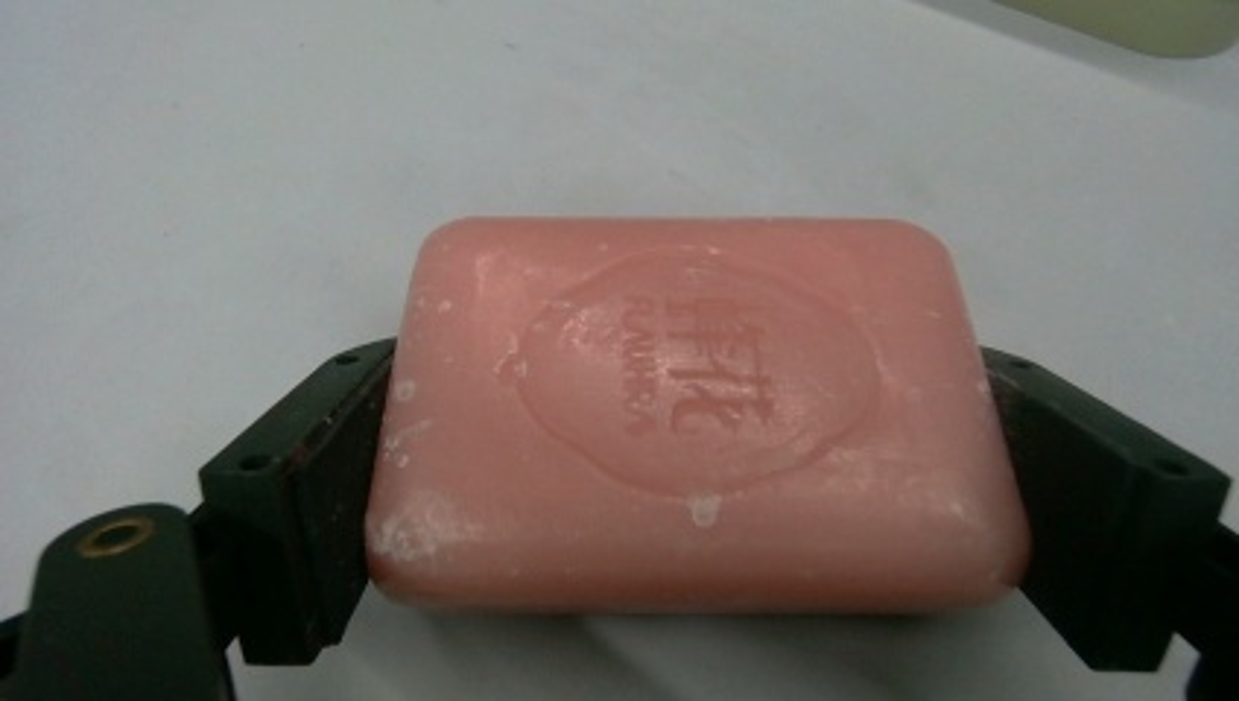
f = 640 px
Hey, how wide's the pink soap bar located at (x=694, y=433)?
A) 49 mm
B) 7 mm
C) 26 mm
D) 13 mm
A) 49 mm
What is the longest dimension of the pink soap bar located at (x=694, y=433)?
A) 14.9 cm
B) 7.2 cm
B) 7.2 cm
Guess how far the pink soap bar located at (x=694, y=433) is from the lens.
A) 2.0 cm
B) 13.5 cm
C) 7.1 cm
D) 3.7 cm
C) 7.1 cm
